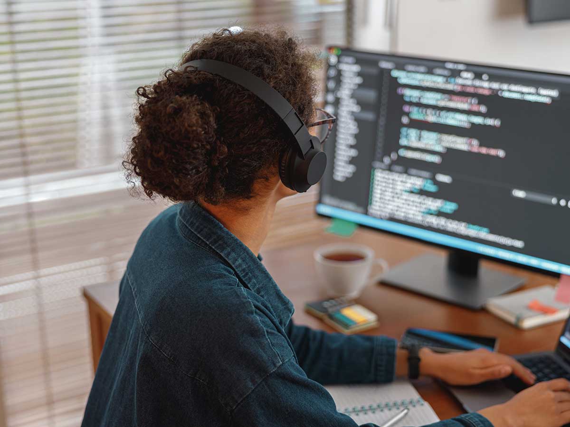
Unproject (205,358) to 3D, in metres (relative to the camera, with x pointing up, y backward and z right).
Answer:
(-0.16, -0.83, -0.09)

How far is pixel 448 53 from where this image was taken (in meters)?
2.13

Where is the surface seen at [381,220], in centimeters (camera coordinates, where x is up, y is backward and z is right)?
(-2, -154, 20)

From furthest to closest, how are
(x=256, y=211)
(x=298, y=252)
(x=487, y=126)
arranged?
(x=298, y=252) > (x=487, y=126) > (x=256, y=211)

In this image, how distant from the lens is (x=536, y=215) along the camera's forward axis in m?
1.34

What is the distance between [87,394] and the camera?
6.61 feet

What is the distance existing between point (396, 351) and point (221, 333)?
0.46 m

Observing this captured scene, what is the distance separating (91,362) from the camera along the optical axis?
1989mm

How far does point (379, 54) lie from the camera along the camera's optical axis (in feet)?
4.81

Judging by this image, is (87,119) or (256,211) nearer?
(256,211)

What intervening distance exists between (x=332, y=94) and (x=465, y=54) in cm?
79

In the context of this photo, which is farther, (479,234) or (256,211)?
(479,234)

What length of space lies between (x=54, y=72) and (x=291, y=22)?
2.21 feet

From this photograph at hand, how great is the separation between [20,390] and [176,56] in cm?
96

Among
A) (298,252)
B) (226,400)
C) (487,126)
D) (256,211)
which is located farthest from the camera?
(298,252)

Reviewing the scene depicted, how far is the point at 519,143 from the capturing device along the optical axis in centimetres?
134

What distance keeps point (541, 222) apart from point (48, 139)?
1.17 meters

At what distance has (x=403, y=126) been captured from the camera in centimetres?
147

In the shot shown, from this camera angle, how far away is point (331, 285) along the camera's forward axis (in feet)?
4.81

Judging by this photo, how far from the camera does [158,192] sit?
2.98 feet

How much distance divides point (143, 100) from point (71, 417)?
4.41 feet

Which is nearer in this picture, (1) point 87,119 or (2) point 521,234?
(2) point 521,234

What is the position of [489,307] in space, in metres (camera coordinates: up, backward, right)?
(-0.18, -1.42, 0.40)
